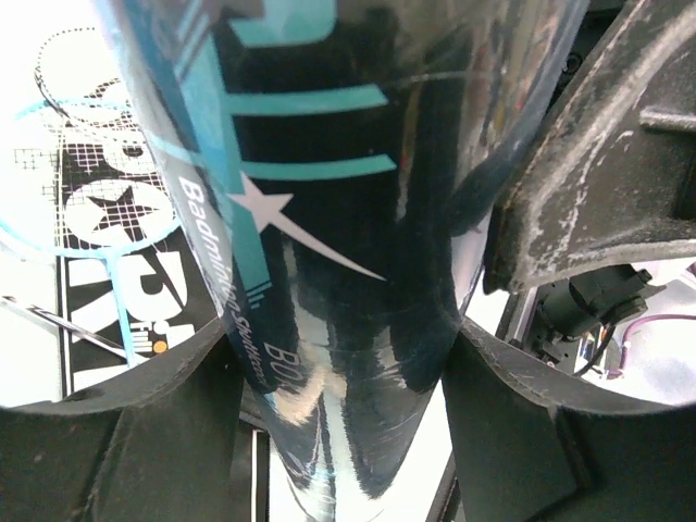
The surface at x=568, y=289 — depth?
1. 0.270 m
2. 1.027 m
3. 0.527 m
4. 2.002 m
3
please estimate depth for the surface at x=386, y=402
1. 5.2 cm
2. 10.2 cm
2
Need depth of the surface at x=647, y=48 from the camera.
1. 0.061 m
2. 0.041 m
1
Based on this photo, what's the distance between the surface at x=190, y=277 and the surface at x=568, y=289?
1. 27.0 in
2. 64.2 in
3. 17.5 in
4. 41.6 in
3
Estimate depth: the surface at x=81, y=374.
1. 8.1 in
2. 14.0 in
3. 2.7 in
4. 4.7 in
2
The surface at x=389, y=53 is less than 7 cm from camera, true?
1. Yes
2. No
1
